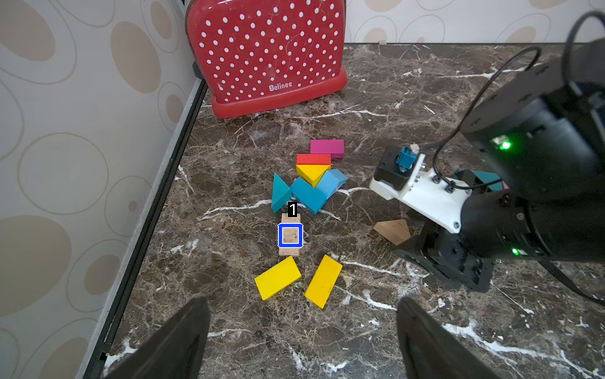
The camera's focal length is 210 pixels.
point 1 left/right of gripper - left
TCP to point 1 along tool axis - 19 centimetres
